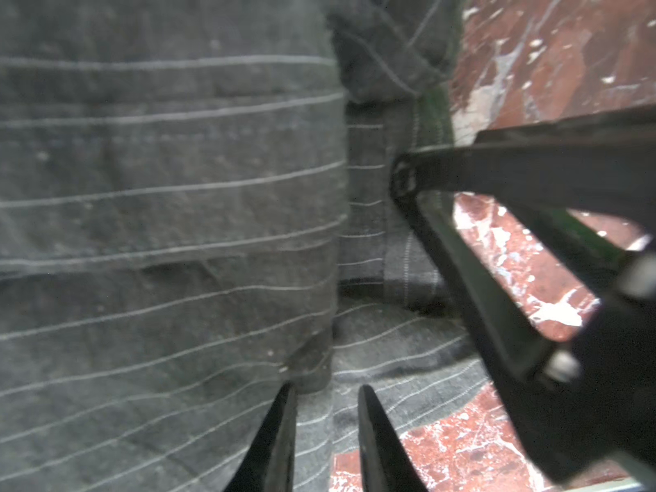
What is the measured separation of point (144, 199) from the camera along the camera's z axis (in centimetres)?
5.3

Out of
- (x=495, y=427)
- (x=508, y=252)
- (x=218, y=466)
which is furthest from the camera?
(x=495, y=427)

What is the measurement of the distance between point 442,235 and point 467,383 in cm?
9.2

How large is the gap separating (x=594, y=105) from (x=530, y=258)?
6.5cm

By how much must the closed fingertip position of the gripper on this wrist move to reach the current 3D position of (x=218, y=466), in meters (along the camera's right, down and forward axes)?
(-0.040, 0.026, 0.008)

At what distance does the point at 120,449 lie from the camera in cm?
8.3

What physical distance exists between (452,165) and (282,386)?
0.081m

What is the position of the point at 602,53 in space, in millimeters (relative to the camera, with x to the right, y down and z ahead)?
(108, -71, 108)

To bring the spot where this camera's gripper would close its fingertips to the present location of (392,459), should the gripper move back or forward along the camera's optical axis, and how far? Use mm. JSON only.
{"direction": "back", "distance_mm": 32}

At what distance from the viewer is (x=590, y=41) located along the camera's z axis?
4.19 inches

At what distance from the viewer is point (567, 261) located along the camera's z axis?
0.314 feet

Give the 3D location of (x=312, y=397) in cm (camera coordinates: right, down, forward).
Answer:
(-0.6, 5.3, 10.3)

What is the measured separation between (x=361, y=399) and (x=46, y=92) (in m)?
0.098

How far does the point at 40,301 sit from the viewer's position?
0.209 ft

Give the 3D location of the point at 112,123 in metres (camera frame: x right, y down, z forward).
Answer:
(-0.038, -0.020, 0.048)

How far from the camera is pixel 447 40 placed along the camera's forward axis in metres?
0.074

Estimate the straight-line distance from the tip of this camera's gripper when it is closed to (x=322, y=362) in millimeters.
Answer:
13

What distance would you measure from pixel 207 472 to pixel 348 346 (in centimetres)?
6.7

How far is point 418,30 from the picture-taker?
7.1cm

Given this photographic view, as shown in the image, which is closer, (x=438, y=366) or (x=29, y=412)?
(x=29, y=412)

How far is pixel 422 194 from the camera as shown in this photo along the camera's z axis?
84 millimetres

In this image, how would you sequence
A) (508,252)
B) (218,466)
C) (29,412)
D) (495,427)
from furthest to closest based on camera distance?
(495,427), (508,252), (218,466), (29,412)

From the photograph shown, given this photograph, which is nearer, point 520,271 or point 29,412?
point 29,412

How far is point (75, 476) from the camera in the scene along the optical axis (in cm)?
7.7

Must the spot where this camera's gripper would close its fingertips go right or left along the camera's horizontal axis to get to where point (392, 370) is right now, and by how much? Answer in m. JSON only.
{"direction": "right", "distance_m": 0.028}

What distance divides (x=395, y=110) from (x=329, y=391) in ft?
0.315

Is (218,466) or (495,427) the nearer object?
(218,466)
